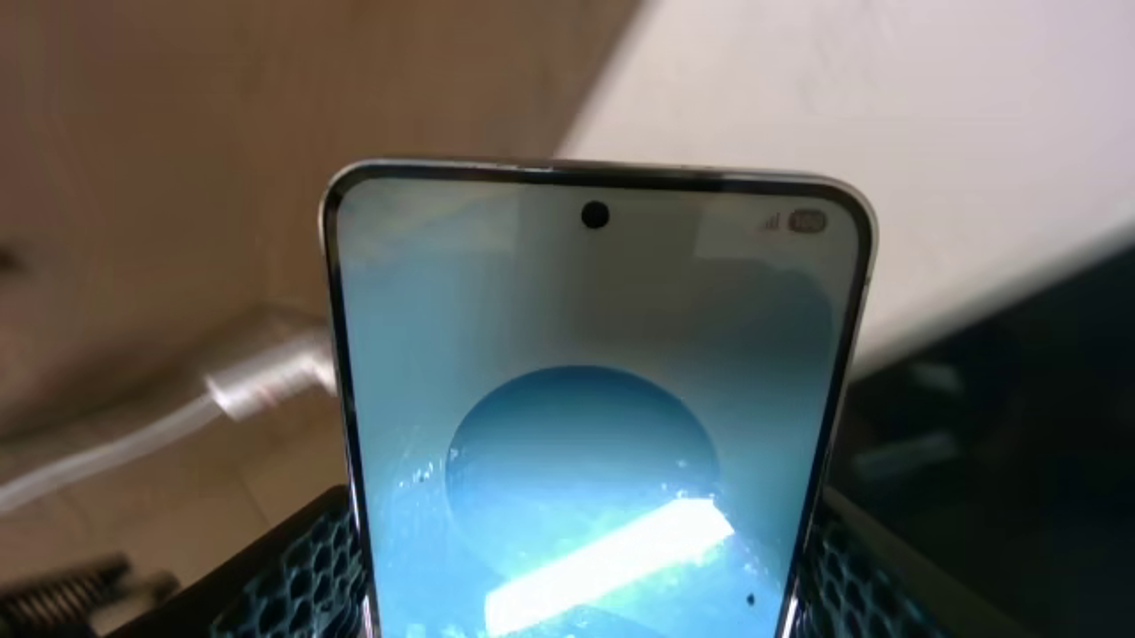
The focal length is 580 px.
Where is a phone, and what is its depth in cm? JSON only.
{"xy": [596, 311], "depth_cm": 7.8}
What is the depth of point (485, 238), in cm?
7.6
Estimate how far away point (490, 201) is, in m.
0.07
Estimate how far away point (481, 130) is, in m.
0.54
